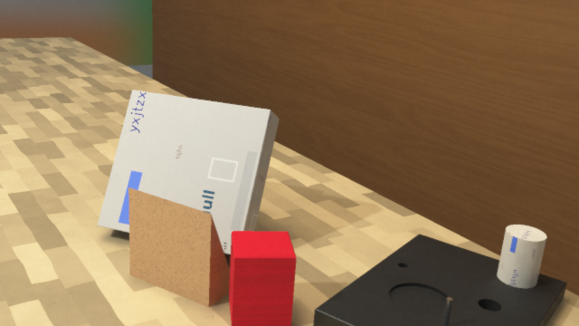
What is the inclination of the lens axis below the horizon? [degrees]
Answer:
19°.
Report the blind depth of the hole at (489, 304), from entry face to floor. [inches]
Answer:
0.4 in.
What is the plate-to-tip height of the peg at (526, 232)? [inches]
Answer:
1.7 in.
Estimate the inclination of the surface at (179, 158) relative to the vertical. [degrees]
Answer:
29°.
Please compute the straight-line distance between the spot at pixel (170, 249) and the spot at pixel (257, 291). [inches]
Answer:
3.4 in.
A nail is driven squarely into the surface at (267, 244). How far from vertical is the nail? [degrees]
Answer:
0°.
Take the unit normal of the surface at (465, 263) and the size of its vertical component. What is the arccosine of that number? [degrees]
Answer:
0°.
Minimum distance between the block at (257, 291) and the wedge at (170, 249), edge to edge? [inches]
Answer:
0.2 in.
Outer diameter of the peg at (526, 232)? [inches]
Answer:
1.3 in.
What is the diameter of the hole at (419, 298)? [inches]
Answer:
1.9 in.
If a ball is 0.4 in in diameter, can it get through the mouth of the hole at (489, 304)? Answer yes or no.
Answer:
Yes.
